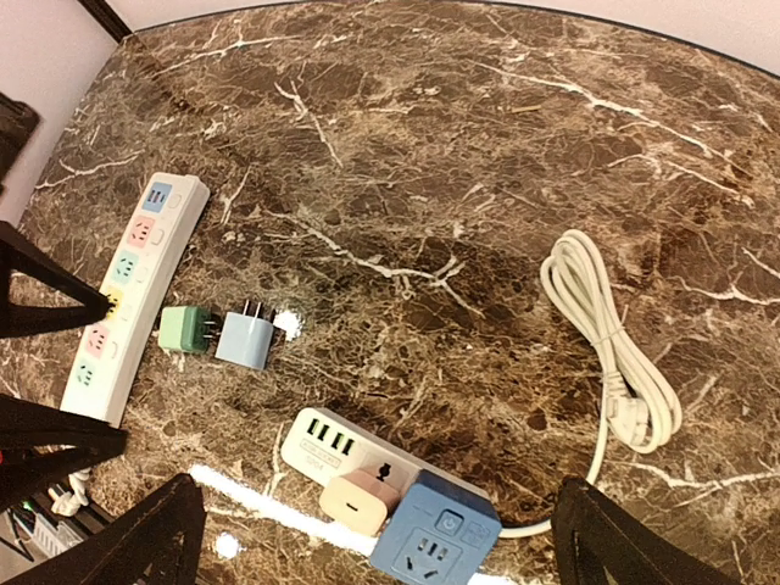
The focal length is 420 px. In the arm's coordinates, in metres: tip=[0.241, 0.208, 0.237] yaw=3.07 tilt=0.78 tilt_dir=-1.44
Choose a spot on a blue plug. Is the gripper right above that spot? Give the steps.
Blue plug: at (440, 535)
Spot straight below the gripper: (440, 450)
Error right in the image ~ 0.006 m
Error up in the image ~ -0.045 m
Image right, in the arm's axes = (cos(yaw), sin(yaw)) = (cos(3.07), sin(3.07)) = (-0.997, 0.072)
Image up, in the arm's axes = (-sin(yaw), cos(yaw)) = (-0.072, -0.997)
Move = error right * image right + error up * image up = 0.006 * (-0.997, 0.072) + (-0.045) * (-0.072, -0.997) = (-0.003, 0.045) m
Goal = tip + move = (0.241, 0.208) + (-0.003, 0.045) = (0.238, 0.253) m
Distance to move = sqrt((-0.003)**2 + 0.045**2) = 0.045 m
Lined up (within 0.02 m)? 0.045 >= 0.02, so no
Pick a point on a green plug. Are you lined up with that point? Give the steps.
Green plug: at (183, 323)
Spot straight below the gripper: (440, 450)
Error right in the image ~ -0.224 m
Error up in the image ~ 0.104 m
Image right, in the arm's axes = (cos(yaw), sin(yaw)) = (cos(3.07), sin(3.07)) = (-0.997, 0.072)
Image up, in the arm's axes = (-sin(yaw), cos(yaw)) = (-0.072, -0.997)
Move = error right * image right + error up * image up = -0.224 * (-0.997, 0.072) + 0.104 * (-0.072, -0.997) = (0.216, -0.120) m
Goal = tip + move = (0.241, 0.208) + (0.216, -0.120) = (0.457, 0.088) m
Distance to move = sqrt(0.216**2 + (-0.120)**2) = 0.247 m
Lined up (within 0.02 m)? 0.247 >= 0.02, so no
